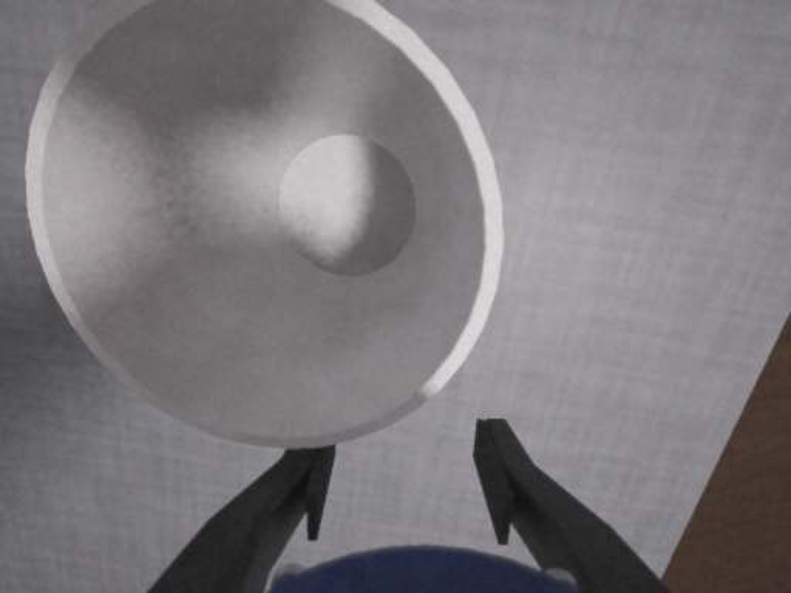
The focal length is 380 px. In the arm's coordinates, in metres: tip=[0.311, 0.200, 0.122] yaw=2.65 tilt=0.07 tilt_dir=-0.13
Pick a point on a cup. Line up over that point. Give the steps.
Cup: pixel (264, 213)
Going straight down, the gripper lands at: (410, 333)
Gap right in the picture: about -0.061 m
Gap up in the picture: about 0.054 m
Picture right, in the arm's axes = (cos(yaw), sin(yaw)) = (cos(2.65), sin(2.65)) = (-0.882, 0.472)
Picture up, in the arm's axes = (-sin(yaw), cos(yaw)) = (-0.472, -0.882)
Move = gap right * picture right + gap up * picture up = -0.061 * (-0.882, 0.472) + 0.054 * (-0.472, -0.882) = (0.028, -0.076) m
Target = tip + move = (0.311, 0.200) + (0.028, -0.076) = (0.339, 0.124) m
Length of the move = sqrt(0.028^2 + (-0.076)^2) = 0.081 m
Lined up before moving (within 0.02 m)? 0.081 >= 0.02, so no
